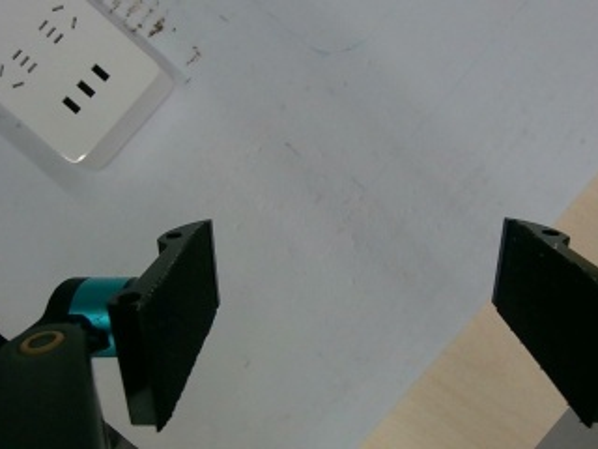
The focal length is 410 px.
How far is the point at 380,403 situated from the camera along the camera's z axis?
0.30 meters

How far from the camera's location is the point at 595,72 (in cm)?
29.5

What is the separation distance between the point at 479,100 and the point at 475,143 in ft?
0.10

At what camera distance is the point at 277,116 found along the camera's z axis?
0.29 metres

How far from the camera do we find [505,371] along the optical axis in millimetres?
308

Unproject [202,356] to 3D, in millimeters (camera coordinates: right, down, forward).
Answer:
(-69, 96, 297)

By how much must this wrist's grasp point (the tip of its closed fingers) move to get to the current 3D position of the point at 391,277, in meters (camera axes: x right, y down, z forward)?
(0.055, 0.033, 0.185)

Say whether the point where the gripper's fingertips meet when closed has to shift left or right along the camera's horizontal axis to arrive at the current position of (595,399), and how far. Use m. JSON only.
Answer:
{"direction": "right", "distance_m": 0.040}

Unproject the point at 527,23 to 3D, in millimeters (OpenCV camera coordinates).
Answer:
(171, -150, 295)

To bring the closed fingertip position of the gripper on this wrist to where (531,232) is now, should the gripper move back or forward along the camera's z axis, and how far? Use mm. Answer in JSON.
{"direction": "back", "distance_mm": 24}

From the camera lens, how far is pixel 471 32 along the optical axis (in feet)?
0.97

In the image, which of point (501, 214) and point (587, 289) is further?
point (501, 214)

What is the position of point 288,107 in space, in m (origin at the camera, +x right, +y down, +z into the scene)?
(-0.007, -0.085, 0.295)

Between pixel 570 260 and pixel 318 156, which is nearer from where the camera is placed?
pixel 570 260

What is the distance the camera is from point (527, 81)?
0.30m

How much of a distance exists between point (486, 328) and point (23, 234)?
34.8 centimetres

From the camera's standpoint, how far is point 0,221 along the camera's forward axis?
29.6 cm

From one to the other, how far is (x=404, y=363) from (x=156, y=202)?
0.22 m

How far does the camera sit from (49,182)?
0.969 feet

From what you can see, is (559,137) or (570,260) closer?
(570,260)

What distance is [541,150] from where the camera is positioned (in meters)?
0.30

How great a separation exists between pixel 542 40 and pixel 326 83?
166mm

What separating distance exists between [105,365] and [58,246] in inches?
3.64

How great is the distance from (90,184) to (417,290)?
24.9 centimetres

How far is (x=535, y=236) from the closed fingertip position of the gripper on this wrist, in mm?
47
